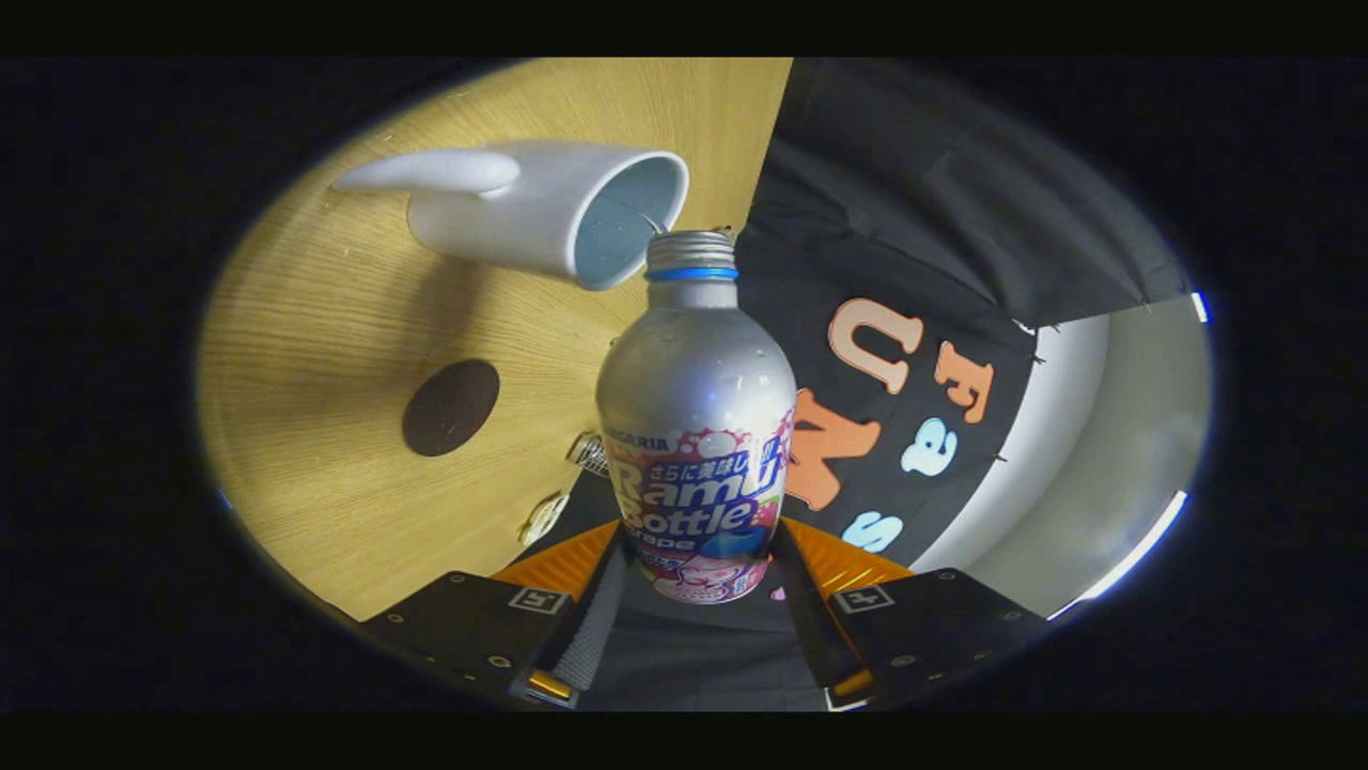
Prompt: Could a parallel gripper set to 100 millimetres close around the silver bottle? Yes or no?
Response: yes

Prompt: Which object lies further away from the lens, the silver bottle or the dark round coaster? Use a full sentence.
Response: Comparing the silver bottle with the dark round coaster, the object at greater depth is the dark round coaster.

